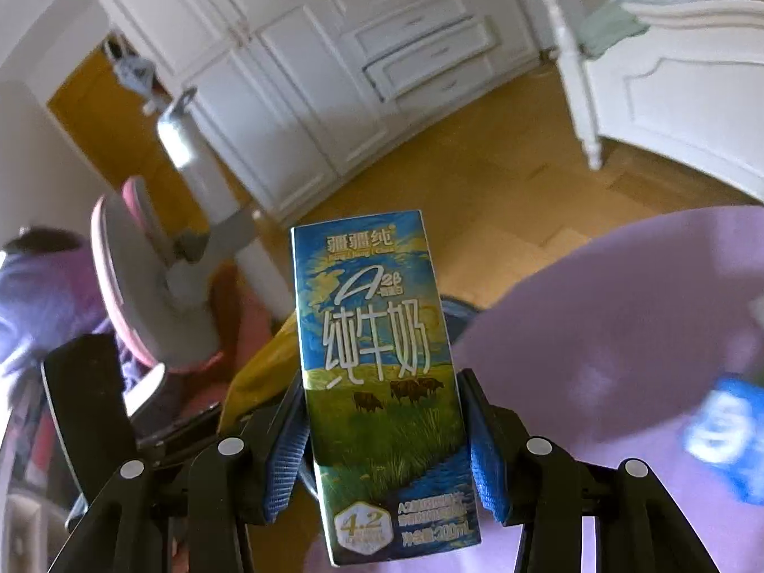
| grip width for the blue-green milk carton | 0.047 m. |
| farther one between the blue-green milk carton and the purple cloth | The purple cloth. |
